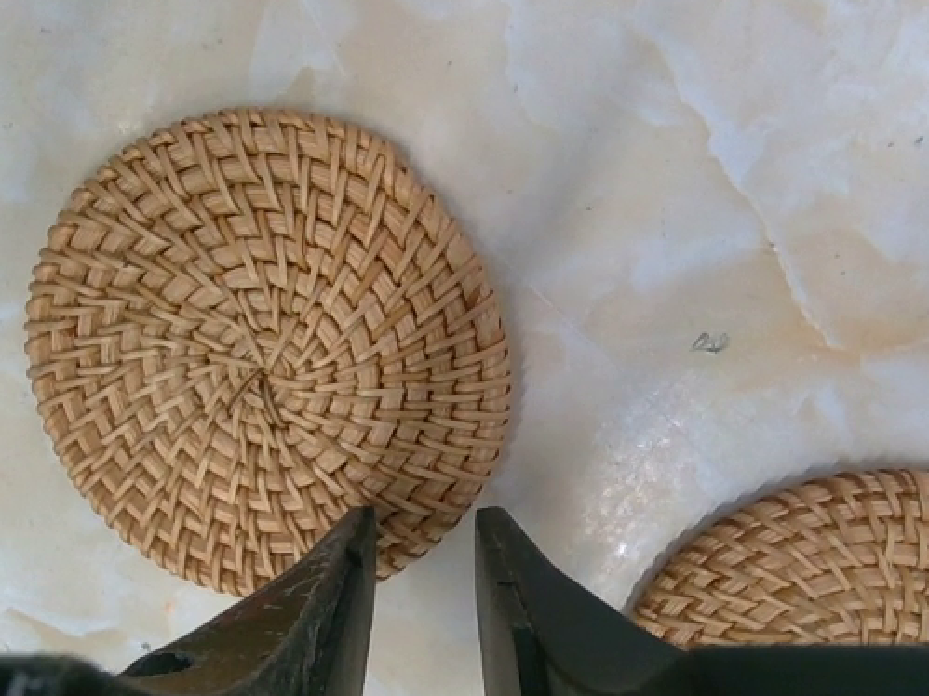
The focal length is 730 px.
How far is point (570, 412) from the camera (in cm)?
14.7
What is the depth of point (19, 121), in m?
0.140
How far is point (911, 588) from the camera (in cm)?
14.5
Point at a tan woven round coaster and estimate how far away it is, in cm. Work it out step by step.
Position in the image: (267, 347)
Edges: (32, 380), (499, 316)
Size in the image = √((499 − 32)² + (380 − 316)²) = 471 px
True size ≈ 9.6 cm
Distance = focal length × true size ÷ size in the image = 730 × 9.6 ÷ 471 = 14.9 cm
